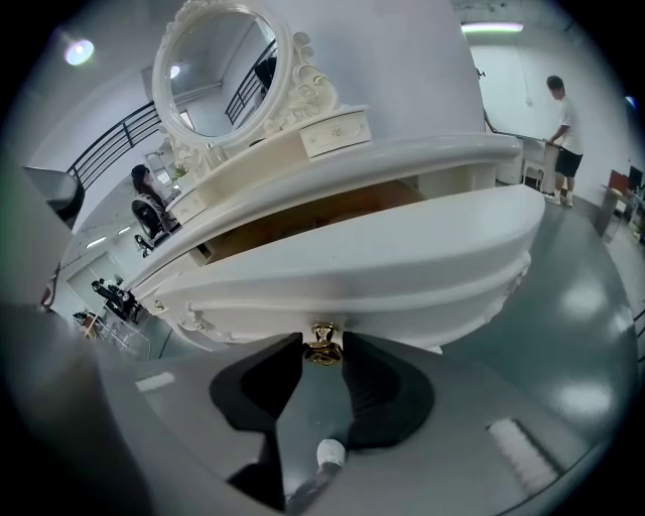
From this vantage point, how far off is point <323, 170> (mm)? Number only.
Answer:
111
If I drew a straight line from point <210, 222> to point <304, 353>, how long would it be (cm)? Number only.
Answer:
17.5
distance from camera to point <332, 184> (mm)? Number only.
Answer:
117
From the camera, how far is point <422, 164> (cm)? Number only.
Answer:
9.9
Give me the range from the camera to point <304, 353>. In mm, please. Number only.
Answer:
98
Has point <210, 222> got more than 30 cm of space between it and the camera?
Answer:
No.
